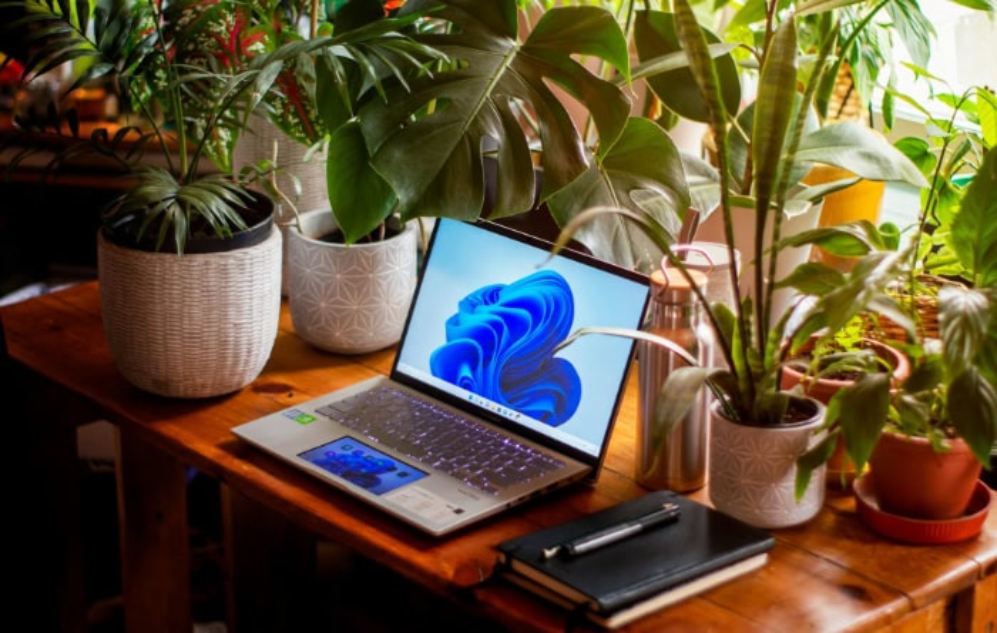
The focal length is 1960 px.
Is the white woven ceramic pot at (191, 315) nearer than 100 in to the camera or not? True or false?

True.

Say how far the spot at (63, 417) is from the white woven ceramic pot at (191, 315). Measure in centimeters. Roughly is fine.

roughly 38 cm

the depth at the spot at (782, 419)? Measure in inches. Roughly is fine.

Approximately 71 in.

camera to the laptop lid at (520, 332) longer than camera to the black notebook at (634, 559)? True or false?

True.

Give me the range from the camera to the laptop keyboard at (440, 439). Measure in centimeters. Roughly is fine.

It's 198 cm away.

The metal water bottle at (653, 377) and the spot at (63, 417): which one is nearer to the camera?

Should be the metal water bottle at (653, 377).

